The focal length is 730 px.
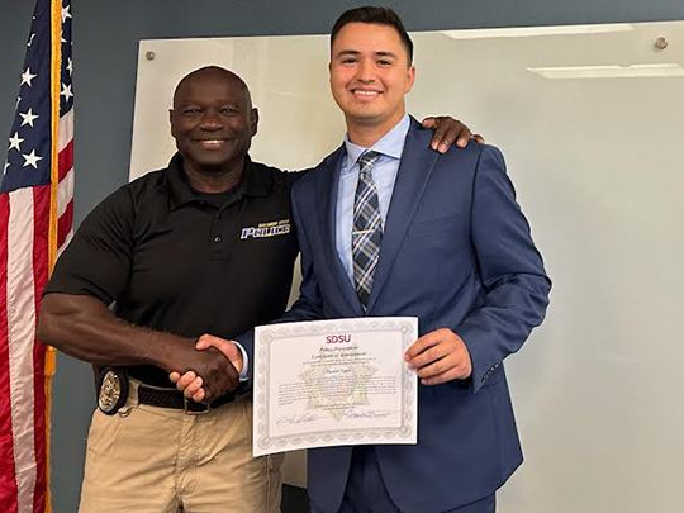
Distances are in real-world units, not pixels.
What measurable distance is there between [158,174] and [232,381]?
1.69 feet

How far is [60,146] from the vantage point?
1917mm

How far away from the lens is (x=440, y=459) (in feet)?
4.40

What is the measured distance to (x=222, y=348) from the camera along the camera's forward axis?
146cm

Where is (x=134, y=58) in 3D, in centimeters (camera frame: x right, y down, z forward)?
(-65, -62, 228)

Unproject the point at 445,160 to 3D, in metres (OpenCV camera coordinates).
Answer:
(0.20, -0.19, 1.40)

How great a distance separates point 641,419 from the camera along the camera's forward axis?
1.71m

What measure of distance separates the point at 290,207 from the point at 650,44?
0.93 m

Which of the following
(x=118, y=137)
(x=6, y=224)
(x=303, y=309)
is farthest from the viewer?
(x=118, y=137)

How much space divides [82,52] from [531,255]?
65.4 inches

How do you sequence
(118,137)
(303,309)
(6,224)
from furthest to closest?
1. (118,137)
2. (6,224)
3. (303,309)

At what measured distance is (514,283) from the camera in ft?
4.38

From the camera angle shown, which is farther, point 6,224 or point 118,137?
point 118,137

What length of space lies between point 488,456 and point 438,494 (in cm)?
12

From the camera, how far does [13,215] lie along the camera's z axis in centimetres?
187

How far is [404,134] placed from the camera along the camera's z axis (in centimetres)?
146

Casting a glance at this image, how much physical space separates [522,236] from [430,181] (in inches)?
7.9

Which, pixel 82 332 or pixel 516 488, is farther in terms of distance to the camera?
pixel 516 488

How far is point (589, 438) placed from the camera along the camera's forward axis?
1749mm

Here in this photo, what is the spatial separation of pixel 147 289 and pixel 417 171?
626 mm

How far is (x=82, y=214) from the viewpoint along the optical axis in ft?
7.64

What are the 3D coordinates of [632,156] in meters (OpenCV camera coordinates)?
(0.68, -0.24, 1.72)

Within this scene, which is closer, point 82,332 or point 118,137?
point 82,332
